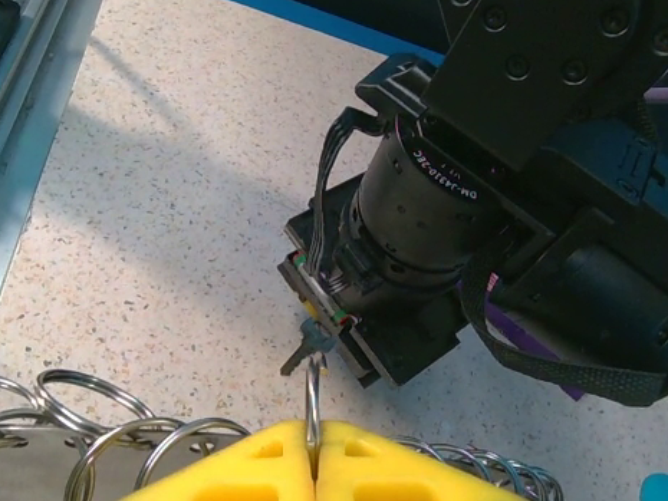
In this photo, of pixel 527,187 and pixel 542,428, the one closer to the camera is pixel 527,187.
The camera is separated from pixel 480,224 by 18.6cm.
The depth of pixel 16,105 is 40.1cm.
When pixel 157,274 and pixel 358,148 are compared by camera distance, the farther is pixel 358,148.
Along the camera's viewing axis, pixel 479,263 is 19.7cm out.
